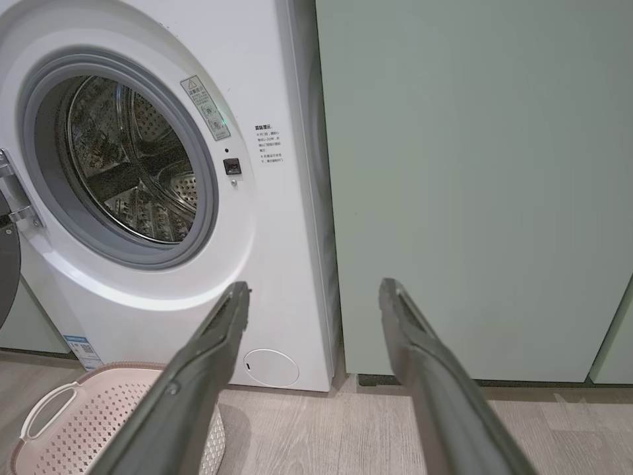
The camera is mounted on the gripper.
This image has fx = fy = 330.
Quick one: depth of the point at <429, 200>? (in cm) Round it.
about 43 centimetres
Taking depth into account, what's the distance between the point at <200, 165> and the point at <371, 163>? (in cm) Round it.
about 24 centimetres
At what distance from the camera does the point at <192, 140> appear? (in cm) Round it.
about 44 centimetres
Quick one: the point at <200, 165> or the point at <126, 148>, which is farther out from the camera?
the point at <126, 148>
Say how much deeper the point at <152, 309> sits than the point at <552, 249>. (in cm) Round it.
about 17 centimetres
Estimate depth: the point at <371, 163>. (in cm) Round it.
about 42 centimetres
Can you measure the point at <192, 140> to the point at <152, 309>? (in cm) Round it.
about 35 centimetres
